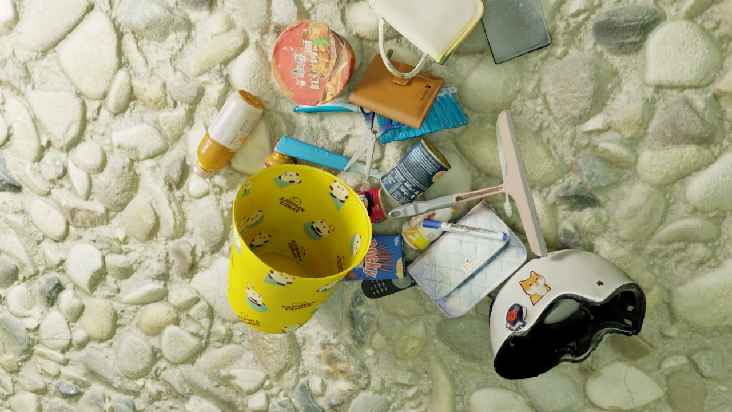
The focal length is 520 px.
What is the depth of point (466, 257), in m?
0.912
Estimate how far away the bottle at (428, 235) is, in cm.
97.8
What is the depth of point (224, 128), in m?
0.981
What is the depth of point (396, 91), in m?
0.871
